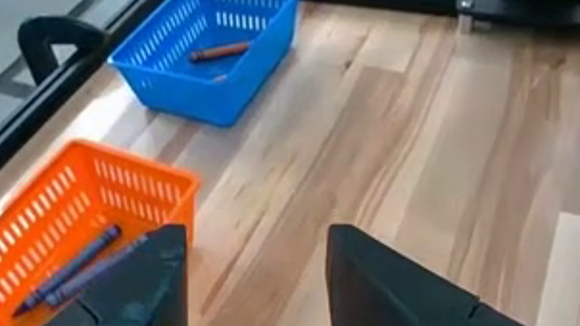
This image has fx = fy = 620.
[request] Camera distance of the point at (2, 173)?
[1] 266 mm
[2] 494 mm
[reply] 2
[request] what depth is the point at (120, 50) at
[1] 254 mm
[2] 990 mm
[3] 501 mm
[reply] 3
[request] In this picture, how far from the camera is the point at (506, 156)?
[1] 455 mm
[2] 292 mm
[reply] 1
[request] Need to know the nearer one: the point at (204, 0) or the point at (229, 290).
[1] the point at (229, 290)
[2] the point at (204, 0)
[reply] 1
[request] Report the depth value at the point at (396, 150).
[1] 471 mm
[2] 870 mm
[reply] 1
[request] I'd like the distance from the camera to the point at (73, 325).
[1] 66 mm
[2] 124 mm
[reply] 1
